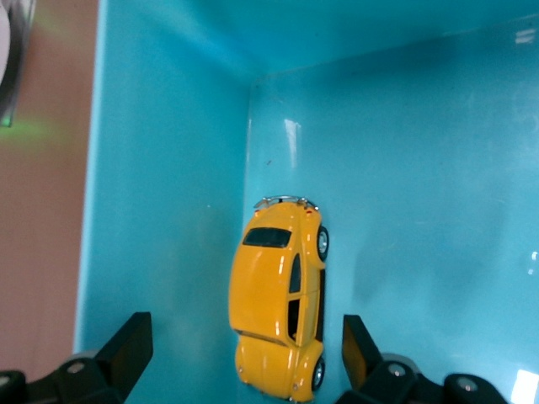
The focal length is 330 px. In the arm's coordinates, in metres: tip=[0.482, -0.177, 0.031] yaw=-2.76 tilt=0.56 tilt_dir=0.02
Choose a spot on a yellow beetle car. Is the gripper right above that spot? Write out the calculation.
Yellow beetle car: pixel (278, 300)
Going straight down, the gripper lands at: (250, 321)
Offset right in the image ≈ 0.017 m
Offset up in the image ≈ 0.012 m
Image right, in the arm's axes = (cos(yaw), sin(yaw)) = (cos(-2.76), sin(-2.76)) = (-0.928, -0.372)
Image up, in the arm's axes = (-sin(yaw), cos(yaw)) = (0.372, -0.928)
Move = offset right · image right + offset up · image up = 0.017 · (-0.928, -0.372) + 0.012 · (0.372, -0.928) = (-0.011, -0.017) m
Target = tip + move = (0.482, -0.177) + (-0.011, -0.017) = (0.471, -0.194) m
Distance to move = √((-0.011)² + (-0.017)²) = 0.02025 m
Lined up (within 0.02 m)? 0.02025 ≥ 0.02, so no
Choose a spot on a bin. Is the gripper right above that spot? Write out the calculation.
Bin: pixel (161, 168)
Going straight down, the gripper lands at: (250, 321)
Offset right in the image ≈ -0.030 m
Offset up in the image ≈ 0.076 m
Image right, in the arm's axes = (cos(yaw), sin(yaw)) = (cos(-2.76), sin(-2.76)) = (-0.928, -0.372)
Image up, in the arm's axes = (-sin(yaw), cos(yaw)) = (0.372, -0.928)
Move = offset right · image right + offset up · image up = -0.030 · (-0.928, -0.372) + 0.076 · (0.372, -0.928) = (0.056, -0.059) m
Target = tip + move = (0.482, -0.177) + (0.056, -0.059) = (0.538, -0.236) m
Distance to move = √(0.056² + (-0.059)²) = 0.081 m
Lined up (within 0.02 m)? 0.081 ≥ 0.02, so no
